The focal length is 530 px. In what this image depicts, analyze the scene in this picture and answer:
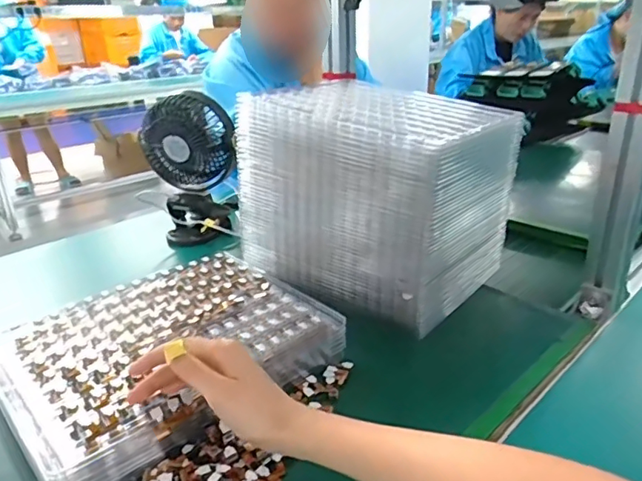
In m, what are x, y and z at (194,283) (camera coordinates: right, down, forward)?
(-0.144, 0.049, 0.609)

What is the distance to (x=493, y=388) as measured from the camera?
24.74 inches

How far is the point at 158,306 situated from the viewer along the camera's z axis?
1.853ft

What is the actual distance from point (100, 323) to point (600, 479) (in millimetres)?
452

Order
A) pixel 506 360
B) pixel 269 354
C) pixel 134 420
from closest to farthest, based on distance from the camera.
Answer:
pixel 134 420
pixel 269 354
pixel 506 360

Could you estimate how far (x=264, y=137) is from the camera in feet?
2.123

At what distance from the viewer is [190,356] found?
0.380 metres

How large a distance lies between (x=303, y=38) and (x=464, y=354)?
0.791 meters

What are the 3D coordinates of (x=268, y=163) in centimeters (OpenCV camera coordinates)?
(-6.5, -9.4, 65.5)

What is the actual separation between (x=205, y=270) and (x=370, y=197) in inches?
8.62

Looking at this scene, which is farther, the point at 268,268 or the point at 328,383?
the point at 268,268

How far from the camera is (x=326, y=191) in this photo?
0.609m

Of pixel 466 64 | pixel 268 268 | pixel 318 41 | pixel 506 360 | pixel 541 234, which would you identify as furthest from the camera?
pixel 466 64

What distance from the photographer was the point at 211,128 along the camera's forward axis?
0.861 metres

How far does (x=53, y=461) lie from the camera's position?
395mm

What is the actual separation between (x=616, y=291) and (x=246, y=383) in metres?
0.469

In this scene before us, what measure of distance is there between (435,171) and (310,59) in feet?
2.424

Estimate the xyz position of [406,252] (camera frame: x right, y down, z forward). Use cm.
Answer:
(9.2, 1.3, 56.8)

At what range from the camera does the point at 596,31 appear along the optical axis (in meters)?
2.298

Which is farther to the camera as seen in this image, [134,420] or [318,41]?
[318,41]

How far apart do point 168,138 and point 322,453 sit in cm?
63.4

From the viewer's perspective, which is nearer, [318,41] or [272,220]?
[272,220]

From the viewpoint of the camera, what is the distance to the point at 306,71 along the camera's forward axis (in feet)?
3.931
